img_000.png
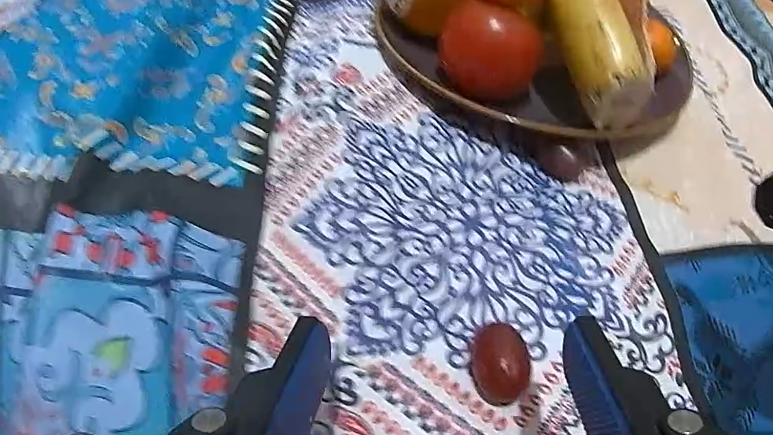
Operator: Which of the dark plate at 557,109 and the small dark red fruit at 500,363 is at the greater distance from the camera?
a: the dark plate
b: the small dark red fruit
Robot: a
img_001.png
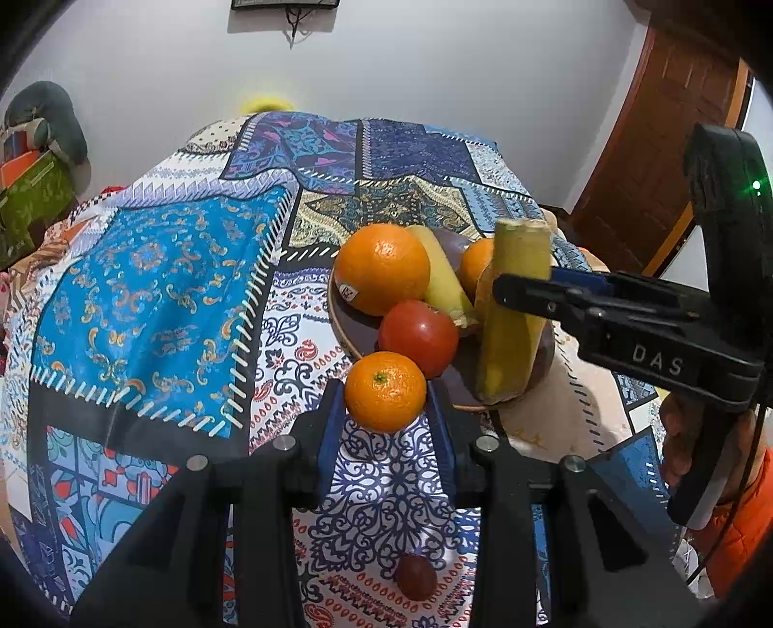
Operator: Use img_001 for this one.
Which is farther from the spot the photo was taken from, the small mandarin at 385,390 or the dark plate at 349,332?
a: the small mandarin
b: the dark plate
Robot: b
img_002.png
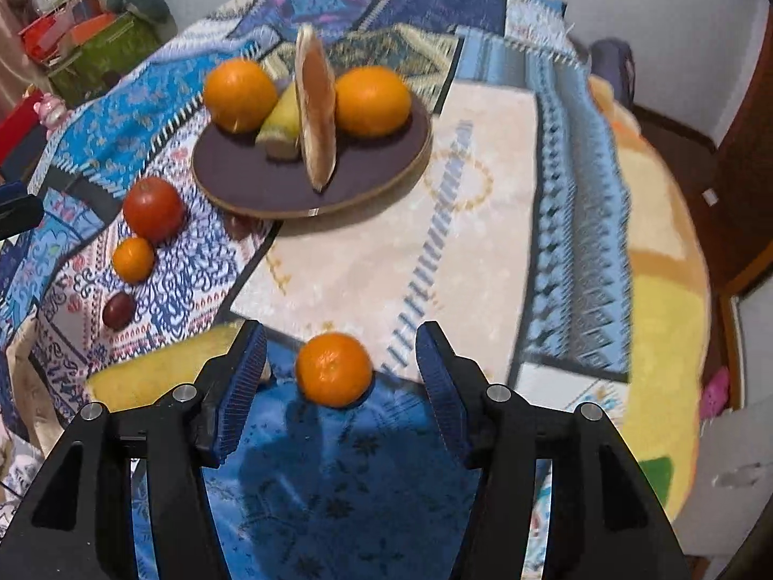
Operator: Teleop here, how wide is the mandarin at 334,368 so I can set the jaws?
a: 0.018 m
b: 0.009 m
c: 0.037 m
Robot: c
